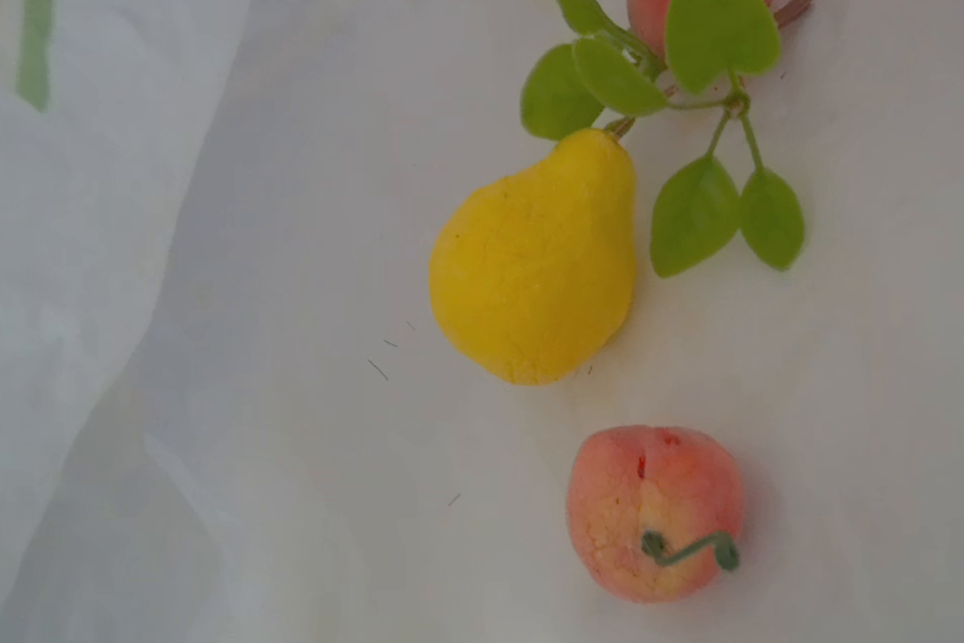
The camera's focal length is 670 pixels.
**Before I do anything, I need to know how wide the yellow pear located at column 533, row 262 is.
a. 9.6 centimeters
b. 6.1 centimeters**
b

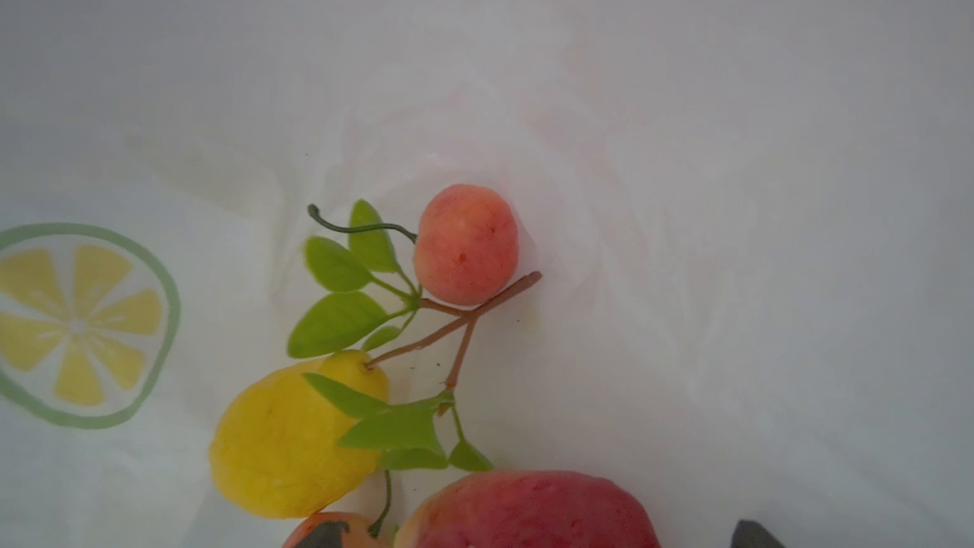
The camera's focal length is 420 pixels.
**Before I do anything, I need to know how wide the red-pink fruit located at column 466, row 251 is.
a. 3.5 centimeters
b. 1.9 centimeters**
a

